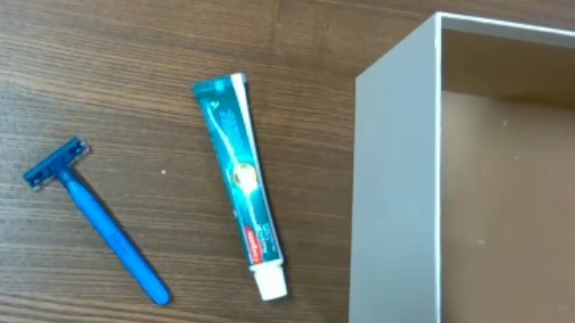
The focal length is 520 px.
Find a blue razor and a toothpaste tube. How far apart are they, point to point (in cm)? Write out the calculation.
Blue razor: pixel (56, 166), depth ≈ 30.7 cm
Toothpaste tube: pixel (222, 97), depth ≈ 33.3 cm
Gap across the image ≈ 10.7 cm
Depth gap = 33.3 - 30.7 = 2.6 cm
Total distance = sqrt(gap across the image^2 + depth gap^2) = sqrt(10.7^2 + 2.6^2) = 11.0 cm
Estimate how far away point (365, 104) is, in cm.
33.9
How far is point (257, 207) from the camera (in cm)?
31.5
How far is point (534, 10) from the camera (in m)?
0.395
